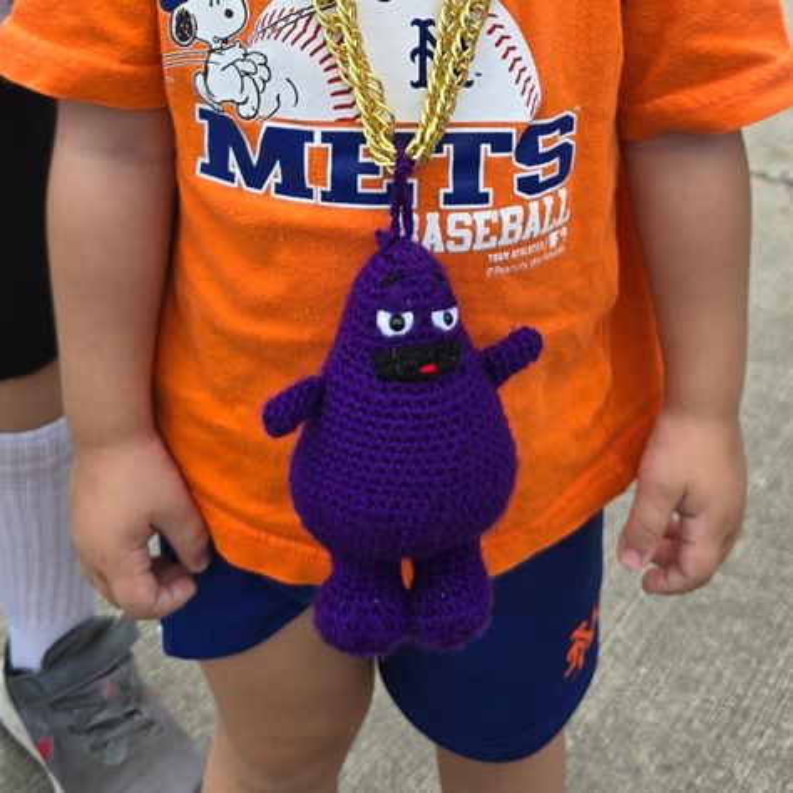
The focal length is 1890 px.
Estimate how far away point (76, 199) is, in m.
1.06
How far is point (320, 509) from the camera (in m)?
0.95
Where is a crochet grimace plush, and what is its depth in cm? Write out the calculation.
Position in the image: (404, 455)
Edges: (393, 649), (407, 171)
Apparent span = √((407 - 393)² + (649 - 171)²) = 478 px
Physical span ≈ 23.8 cm
Distance = focal length · physical span / apparent span = 1890 · 23.8 / 478 = 94.1 cm
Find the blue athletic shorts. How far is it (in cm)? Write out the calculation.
Position in the image: (444, 685)
Edges: (163, 628), (594, 658)
Apparent span = √((594 - 163)² + (658 - 628)²) = 432 px
Physical span ≈ 26.6 cm
Distance = focal length · physical span / apparent span = 1890 · 26.6 / 432 = 116.4 cm
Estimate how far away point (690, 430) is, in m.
1.12
